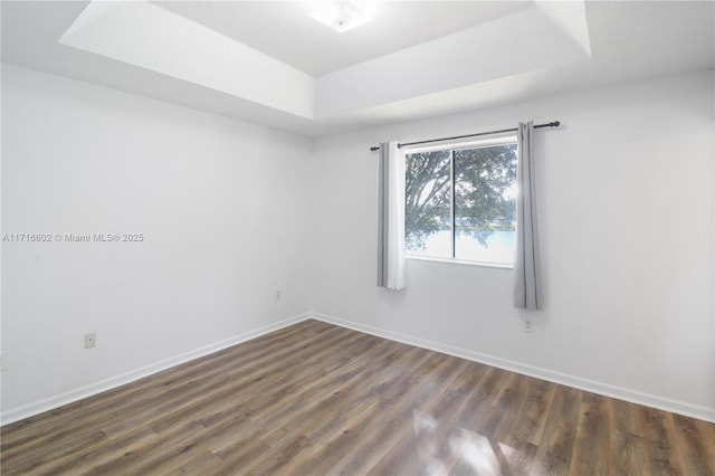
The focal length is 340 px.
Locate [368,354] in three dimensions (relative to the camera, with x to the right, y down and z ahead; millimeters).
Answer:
(105, 1153, 3400)

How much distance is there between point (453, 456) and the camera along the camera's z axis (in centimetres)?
195

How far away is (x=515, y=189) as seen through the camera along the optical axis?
3.13m

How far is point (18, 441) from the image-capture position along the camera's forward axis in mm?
2049

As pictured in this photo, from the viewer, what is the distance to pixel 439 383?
2.82 m

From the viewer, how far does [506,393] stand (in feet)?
8.68

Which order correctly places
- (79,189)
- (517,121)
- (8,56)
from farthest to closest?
(517,121), (79,189), (8,56)

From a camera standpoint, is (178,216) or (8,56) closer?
(8,56)

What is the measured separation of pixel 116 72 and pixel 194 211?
1265 millimetres

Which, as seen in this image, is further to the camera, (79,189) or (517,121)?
(517,121)

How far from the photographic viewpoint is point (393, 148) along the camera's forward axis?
366cm

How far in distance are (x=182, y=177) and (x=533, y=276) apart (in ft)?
10.5

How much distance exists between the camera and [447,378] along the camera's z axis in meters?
2.91

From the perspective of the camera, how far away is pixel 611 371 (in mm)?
2627

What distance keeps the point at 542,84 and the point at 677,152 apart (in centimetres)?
103

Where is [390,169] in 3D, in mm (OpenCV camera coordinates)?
(354, -738, 3695)

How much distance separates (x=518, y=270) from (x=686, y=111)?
5.14ft

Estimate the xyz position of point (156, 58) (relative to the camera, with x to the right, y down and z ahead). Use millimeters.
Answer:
(-1380, -1234, 2369)

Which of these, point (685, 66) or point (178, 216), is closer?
point (685, 66)

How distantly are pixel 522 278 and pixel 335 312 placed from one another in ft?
7.45

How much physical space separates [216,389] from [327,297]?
1901 mm

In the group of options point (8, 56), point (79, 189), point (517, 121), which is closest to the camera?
point (8, 56)

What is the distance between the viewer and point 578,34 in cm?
211
